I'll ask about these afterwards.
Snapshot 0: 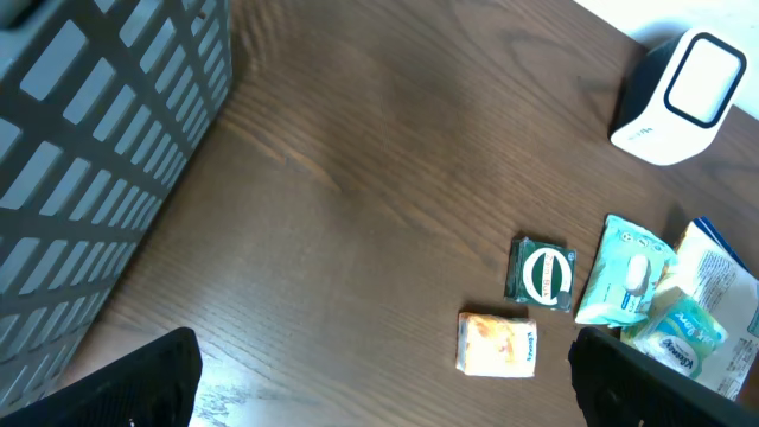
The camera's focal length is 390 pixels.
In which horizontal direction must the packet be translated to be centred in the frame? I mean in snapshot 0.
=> Left
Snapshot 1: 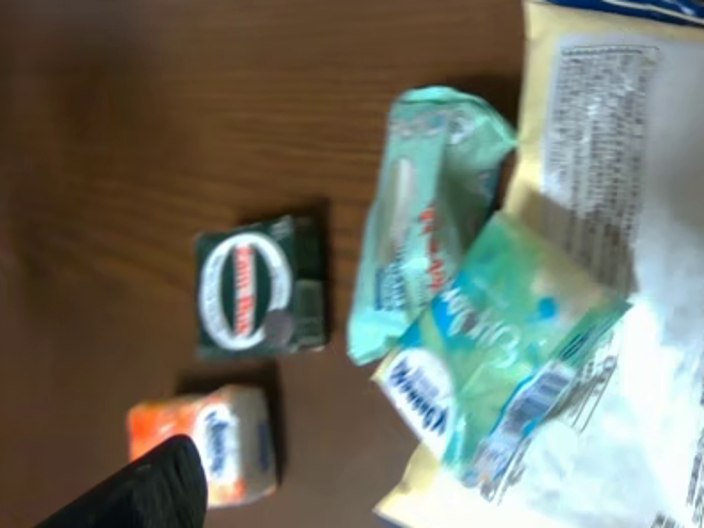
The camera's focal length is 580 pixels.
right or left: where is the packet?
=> Right
